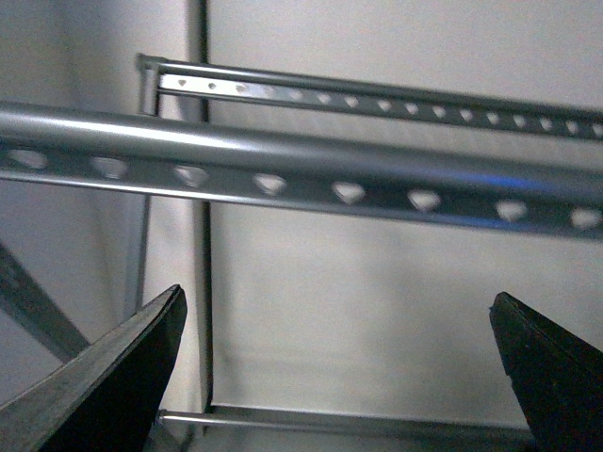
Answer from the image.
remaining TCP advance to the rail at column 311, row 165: 15.8 cm
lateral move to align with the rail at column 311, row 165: left: 0.3 cm
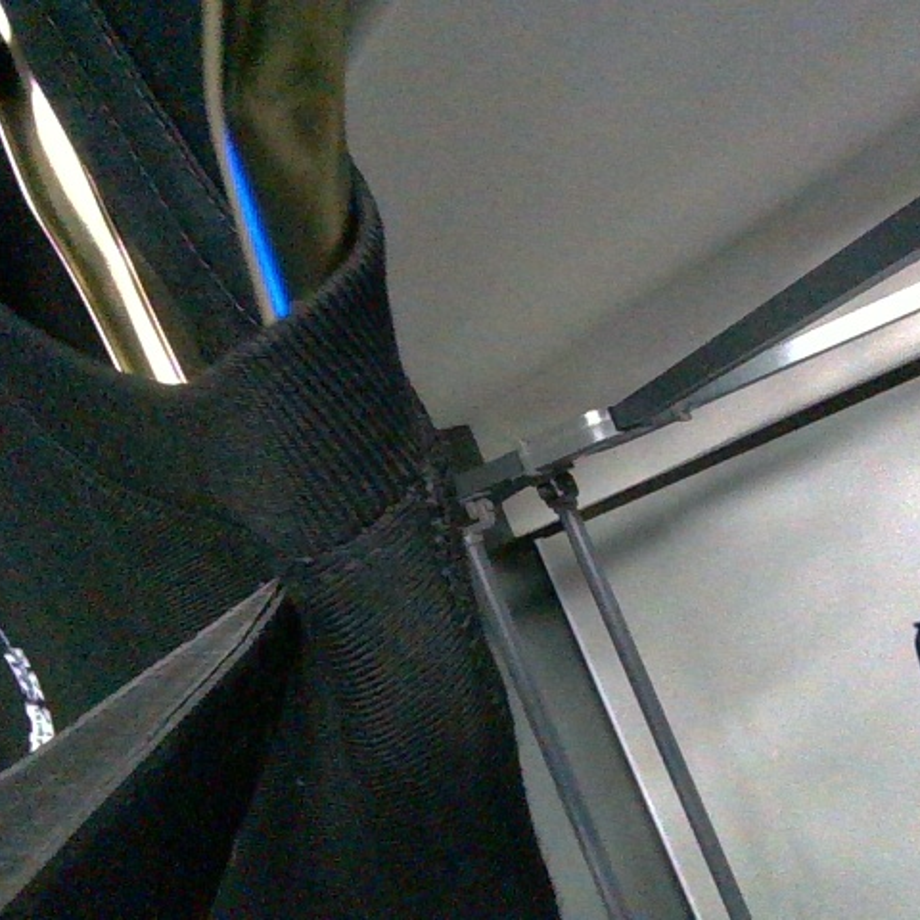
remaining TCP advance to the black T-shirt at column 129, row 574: 1.7 cm
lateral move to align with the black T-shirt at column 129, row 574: left: 7.4 cm
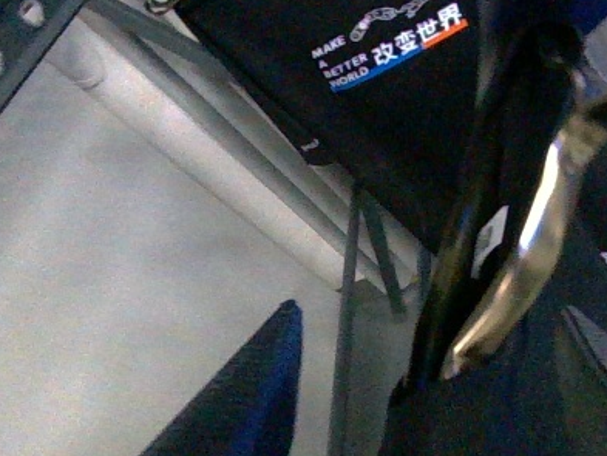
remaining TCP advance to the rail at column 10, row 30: 30.1 cm
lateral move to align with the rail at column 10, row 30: left: 22.7 cm
